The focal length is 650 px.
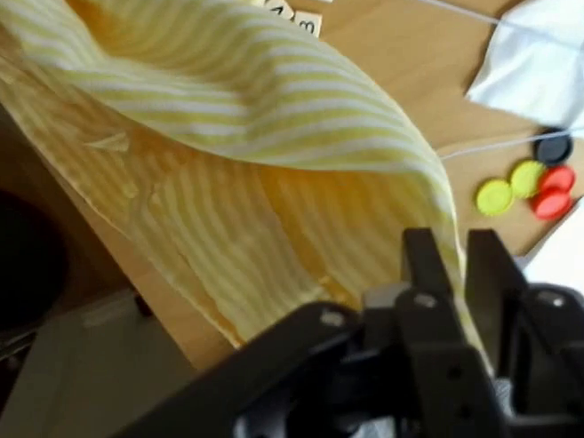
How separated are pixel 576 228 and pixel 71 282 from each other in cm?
118.8

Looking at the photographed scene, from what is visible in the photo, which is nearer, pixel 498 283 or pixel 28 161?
pixel 498 283

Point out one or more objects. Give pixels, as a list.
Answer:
- towel (208, 85)

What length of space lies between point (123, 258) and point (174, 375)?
69.8 cm

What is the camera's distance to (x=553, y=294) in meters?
0.126

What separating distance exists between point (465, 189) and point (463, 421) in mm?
471

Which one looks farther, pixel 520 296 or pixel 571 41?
pixel 571 41

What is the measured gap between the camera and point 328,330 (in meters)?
0.116

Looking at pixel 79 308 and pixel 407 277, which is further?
pixel 79 308

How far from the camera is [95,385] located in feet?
4.042

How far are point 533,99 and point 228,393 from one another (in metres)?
0.444

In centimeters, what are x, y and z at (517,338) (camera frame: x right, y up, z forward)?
(4.5, -2.4, 12.8)

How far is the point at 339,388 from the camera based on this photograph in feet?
0.392

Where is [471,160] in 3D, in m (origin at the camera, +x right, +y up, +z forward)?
(0.147, 0.048, 0.523)

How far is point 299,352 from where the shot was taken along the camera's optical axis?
11.0 cm

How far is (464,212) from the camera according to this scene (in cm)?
55.1

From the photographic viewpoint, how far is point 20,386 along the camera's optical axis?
1312 millimetres

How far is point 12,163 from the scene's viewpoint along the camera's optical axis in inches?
51.92
